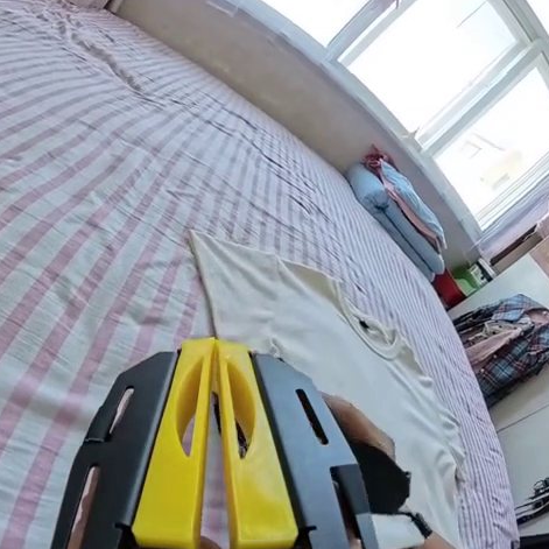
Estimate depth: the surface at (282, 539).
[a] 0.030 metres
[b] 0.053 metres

[b]

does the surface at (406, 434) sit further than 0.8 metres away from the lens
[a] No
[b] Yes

[a]

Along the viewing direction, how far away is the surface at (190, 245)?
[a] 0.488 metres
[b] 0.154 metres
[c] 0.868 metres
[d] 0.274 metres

[a]

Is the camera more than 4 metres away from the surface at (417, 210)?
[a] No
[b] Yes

[a]

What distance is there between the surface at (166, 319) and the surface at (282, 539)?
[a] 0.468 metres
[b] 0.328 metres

[b]

